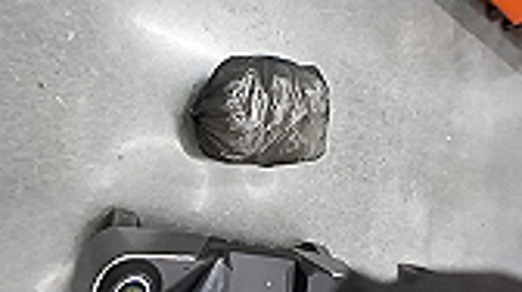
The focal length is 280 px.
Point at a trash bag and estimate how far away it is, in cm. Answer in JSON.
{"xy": [259, 113], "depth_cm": 63.0}
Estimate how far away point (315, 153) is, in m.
0.740
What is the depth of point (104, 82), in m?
0.680
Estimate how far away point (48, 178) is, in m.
0.630
